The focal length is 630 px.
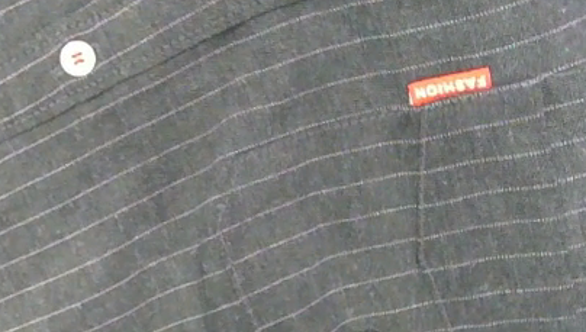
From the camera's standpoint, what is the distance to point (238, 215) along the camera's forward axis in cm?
21.1

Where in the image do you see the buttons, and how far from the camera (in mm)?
(77, 60), 204 mm

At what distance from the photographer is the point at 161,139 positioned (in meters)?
0.212

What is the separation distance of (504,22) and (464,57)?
15 millimetres

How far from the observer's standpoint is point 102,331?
0.725 ft

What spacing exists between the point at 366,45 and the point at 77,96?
97mm

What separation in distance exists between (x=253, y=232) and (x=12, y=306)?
0.309 ft

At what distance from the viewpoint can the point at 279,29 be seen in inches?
8.21

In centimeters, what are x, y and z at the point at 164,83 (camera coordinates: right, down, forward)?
(-4.3, -2.8, 20.8)

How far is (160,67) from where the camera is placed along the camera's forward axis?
8.13 inches

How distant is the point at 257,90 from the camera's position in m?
0.210

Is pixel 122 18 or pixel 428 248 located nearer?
pixel 122 18

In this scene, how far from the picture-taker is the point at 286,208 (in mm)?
216

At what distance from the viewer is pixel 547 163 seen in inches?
8.55

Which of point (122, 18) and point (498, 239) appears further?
point (498, 239)

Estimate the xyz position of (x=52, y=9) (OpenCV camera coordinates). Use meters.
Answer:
(-0.080, -0.053, 0.202)

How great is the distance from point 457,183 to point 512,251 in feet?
0.097
